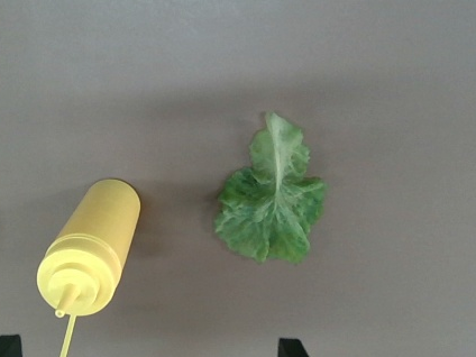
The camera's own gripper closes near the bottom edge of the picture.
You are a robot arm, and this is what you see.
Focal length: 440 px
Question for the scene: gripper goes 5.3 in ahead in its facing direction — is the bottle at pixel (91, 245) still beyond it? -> yes
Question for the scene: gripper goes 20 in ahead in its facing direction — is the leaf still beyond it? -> no
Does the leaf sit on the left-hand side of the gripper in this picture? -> no
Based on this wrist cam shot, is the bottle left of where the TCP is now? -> yes
